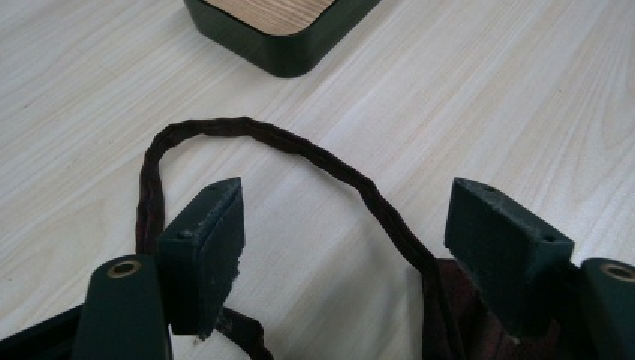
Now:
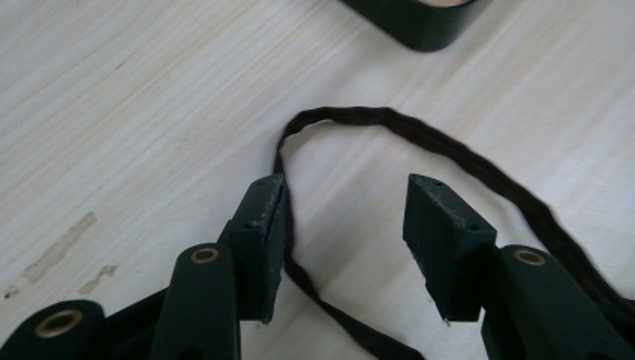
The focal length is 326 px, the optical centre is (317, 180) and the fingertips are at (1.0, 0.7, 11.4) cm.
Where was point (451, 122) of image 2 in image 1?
[308, 128]
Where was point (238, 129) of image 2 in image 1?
[124, 148]
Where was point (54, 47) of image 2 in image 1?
out of view
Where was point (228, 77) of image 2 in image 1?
[121, 108]
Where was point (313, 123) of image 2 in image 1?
[189, 138]
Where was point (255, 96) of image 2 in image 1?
[142, 121]
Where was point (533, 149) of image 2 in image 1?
[377, 145]
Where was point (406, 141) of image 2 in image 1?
[268, 147]
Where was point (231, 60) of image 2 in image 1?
[126, 95]
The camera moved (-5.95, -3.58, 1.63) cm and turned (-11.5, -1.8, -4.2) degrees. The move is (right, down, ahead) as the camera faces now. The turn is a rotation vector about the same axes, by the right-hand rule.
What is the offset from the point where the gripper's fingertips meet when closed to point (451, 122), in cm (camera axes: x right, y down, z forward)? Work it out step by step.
Same point in image 1: (308, 128)
Lens distortion: small
Corrected for the turn = (308, 128) rotated by (11.5, 1.8, 4.2) degrees = (325, 58)
Disparity in x = 325 - 451 = -126 px
Pixels from centre = 325 - 317 = 8 px
Depth = (focal length * move right - pixels from centre * move ahead) / disparity = (326 * (-5.95) - 8 * 1.63) / (-126) = (-1939.7 - 13.04) / (-126) = -1952.74 / (-126) = 15.5 cm
Right of the camera = (x - centre x) * depth / focal length = (451 - 317) * 15.5 / 326 = 6.4 cm
Down from the camera = (y - centre y) * depth / focal length = (122 - 180) * 15.5 / 326 = -2.8 cm
From the fingertips = (right, down, depth) - fingertips = (6.4, -2.8, 15.5) - (1.0, 0.7, 11.4) = (5.4, -3.5, 4.1) cm
Between the fingers? no
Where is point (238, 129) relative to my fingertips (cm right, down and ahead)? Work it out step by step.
Same point in image 1: (124, 148)
Lens distortion: small
Corrected for the turn = (124, 148) rotated by (11.5, 1.8, 4.2) degrees = (135, 67)
Disparity in x = 135 - 238 = -103 px
Pixels from centre = 135 - 317 = -182 px
Depth = (focal length * move right - pixels from centre * move ahead) / disparity = (326 * (-5.95) - (-182) * 1.63) / (-103) = (-1939.7 - (-296.66)) / (-103) = -1643.04 / (-103) = 16.0 cm
Right of the camera = (x - centre x) * depth / focal length = (238 - 317) * 16.0 / 326 = -3.9 cm
Down from the camera = (y - centre y) * depth / focal length = (129 - 180) * 16.0 / 326 = -2.5 cm
From the fingertips = (right, down, depth) - fingertips = (-3.9, -2.5, 16.0) - (1.0, 0.7, 11.4) = (-4.9, -3.2, 4.6) cm
Between the fingers? no
